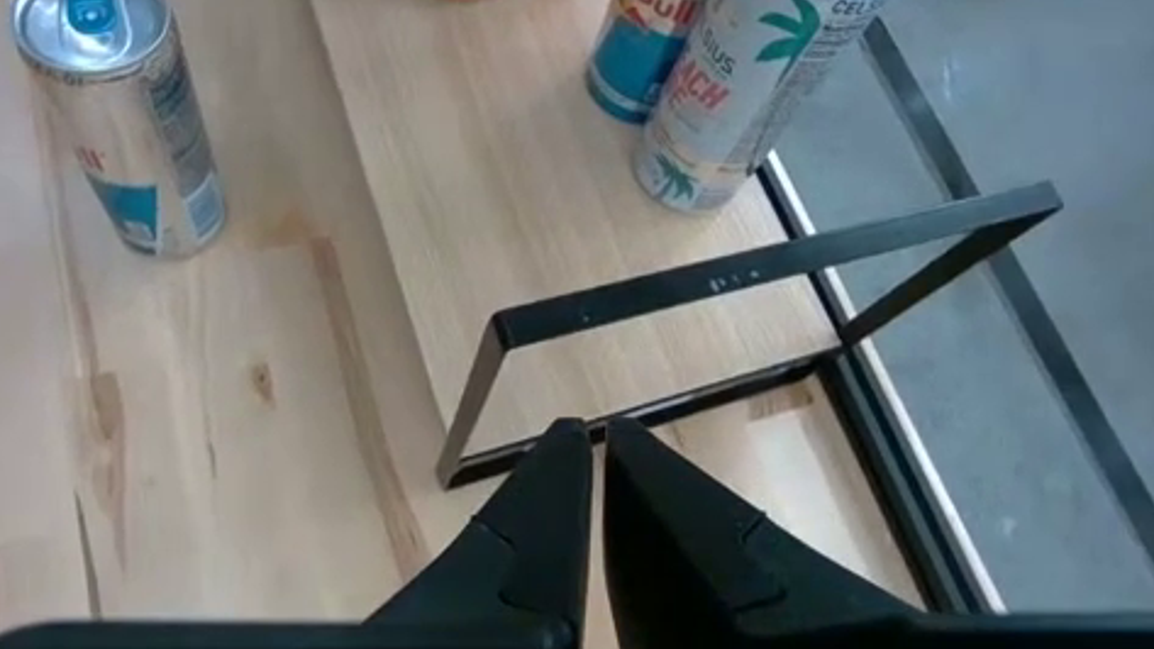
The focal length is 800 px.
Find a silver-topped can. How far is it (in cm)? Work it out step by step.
Position in the image: (93, 28)
Opposite edges: (69, 136), (188, 74)
Size in the image = sqrt((188 - 69)**2 + (136 - 74)**2) = 134 px
Actual size ~ 5.0 cm
Distance from the camera = focal length * actual size / size in the image = 800 * 5.0 / 134 = 29.9 cm
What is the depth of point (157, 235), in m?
0.36
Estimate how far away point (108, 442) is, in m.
0.34
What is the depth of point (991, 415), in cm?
141.7
